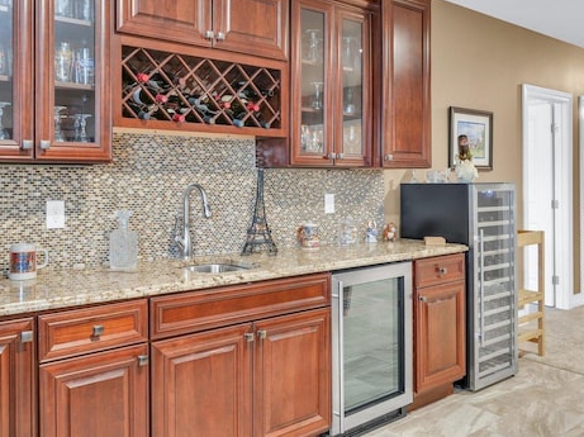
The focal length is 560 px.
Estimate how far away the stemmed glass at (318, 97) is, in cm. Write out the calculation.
Edges: (317, 82), (317, 109)
True span ≈ 14.8 cm
Span in pixels = 109 − 82 = 27 px
Depth = focal length × true span ÷ span in pixels = 560 × 14.8 ÷ 27 = 307.0 cm
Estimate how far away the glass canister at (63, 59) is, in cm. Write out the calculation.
Edges: (63, 41), (63, 82)
True span ≈ 16.2 cm
Span in pixels = 82 − 41 = 41 px
Depth = focal length × true span ÷ span in pixels = 560 × 16.2 ÷ 41 = 221.3 cm
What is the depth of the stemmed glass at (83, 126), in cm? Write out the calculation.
Edges: (83, 113), (81, 142)
True span ≈ 11.8 cm
Span in pixels = √((83 − 81)² + (142 − 113)²) = 29 px
Depth = focal length × true span ÷ span in pixels = 560 × 11.8 ÷ 29 = 227.9 cm
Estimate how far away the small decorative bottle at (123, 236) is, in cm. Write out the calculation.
Edges: (123, 209), (123, 270)
True span ≈ 27.7 cm
Span in pixels = 270 − 209 = 61 px
Depth = focal length × true span ÷ span in pixels = 560 × 27.7 ÷ 61 = 254.3 cm
